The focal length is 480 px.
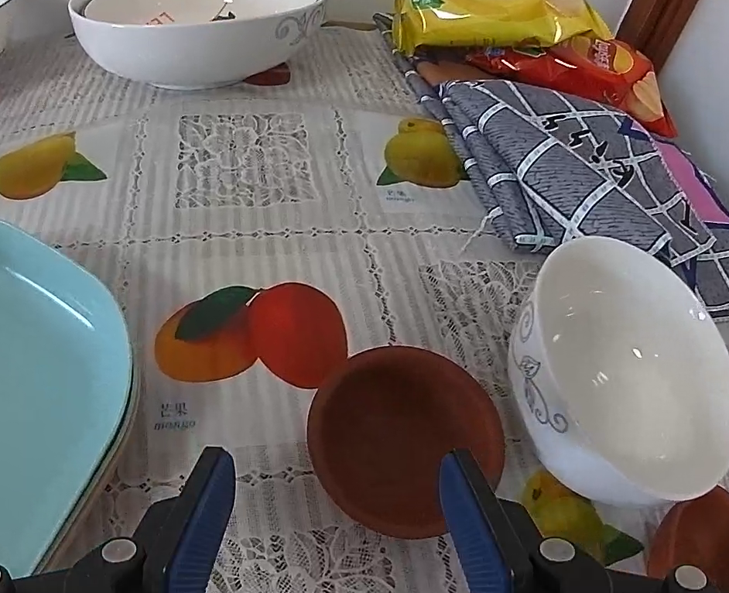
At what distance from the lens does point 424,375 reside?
17.8 cm

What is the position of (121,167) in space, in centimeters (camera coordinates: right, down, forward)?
(-13.8, -7.7, 24.2)

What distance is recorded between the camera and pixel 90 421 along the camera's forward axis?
5.95 inches

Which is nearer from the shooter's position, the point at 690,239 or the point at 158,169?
the point at 158,169

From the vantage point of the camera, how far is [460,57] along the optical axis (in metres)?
0.39

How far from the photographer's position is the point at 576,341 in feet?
0.70

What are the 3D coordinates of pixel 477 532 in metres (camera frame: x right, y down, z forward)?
(0.023, 0.045, 0.083)

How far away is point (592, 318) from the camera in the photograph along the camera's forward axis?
0.21m

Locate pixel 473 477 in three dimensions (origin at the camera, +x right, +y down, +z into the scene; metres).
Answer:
(0.024, 0.039, 0.097)

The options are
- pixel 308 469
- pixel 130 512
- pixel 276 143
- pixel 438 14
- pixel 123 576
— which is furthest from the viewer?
pixel 438 14

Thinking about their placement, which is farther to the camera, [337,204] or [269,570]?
[337,204]

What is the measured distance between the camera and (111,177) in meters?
0.24

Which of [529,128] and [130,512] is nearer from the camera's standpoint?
[130,512]

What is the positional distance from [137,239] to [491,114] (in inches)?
8.36

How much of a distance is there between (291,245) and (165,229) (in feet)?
0.21

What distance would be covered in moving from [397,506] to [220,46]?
0.861 ft

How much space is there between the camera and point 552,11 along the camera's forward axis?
32.0cm

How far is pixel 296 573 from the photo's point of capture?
0.15m

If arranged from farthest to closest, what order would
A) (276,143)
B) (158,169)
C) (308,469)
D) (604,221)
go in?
(276,143) > (158,169) > (604,221) > (308,469)

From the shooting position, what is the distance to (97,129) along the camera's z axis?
0.25 metres

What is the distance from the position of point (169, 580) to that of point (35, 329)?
0.15 meters

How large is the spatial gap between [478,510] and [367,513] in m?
0.07

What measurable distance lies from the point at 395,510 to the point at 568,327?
0.12 meters
